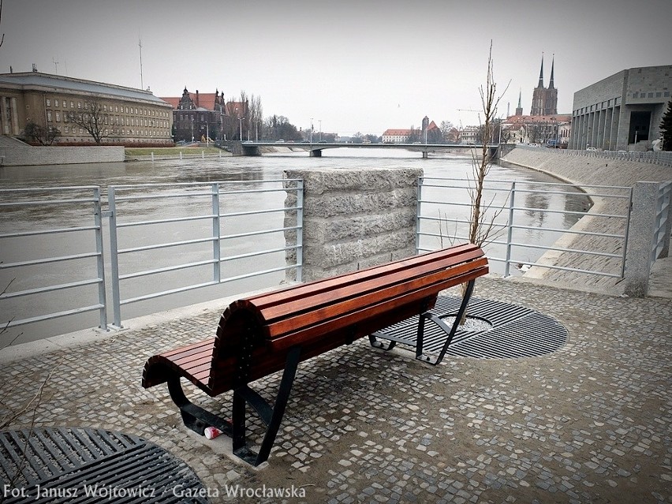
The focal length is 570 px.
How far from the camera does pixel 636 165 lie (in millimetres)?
36531

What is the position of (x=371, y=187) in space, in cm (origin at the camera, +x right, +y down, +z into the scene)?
(51, -94, 827)

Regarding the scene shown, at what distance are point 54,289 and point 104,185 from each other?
29545 millimetres

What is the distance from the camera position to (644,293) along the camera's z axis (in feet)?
24.2

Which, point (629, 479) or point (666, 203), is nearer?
point (629, 479)

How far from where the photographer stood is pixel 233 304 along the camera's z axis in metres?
2.79

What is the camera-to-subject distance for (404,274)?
3959mm

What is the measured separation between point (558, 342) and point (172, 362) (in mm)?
3887

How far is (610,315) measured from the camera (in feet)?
21.6

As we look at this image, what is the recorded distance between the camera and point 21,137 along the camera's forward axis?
69.8 meters

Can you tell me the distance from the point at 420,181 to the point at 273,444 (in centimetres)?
652

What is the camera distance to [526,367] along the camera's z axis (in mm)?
4992

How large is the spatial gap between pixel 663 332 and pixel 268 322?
16.3ft

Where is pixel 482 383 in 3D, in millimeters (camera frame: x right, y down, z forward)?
(1193, 1074, 4625)

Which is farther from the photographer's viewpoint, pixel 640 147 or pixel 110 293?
pixel 640 147

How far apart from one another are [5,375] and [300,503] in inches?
117

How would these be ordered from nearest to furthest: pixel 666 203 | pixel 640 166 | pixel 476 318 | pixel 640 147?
pixel 476 318 < pixel 666 203 < pixel 640 166 < pixel 640 147

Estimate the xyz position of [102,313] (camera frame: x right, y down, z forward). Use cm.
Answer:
(-234, 62, 570)

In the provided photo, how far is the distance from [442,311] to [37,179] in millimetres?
37960

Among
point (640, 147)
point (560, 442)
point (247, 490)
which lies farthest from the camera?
point (640, 147)

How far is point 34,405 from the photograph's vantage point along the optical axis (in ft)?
13.3

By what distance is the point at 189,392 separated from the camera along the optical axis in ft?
14.3

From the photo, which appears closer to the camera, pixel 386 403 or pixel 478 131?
pixel 386 403
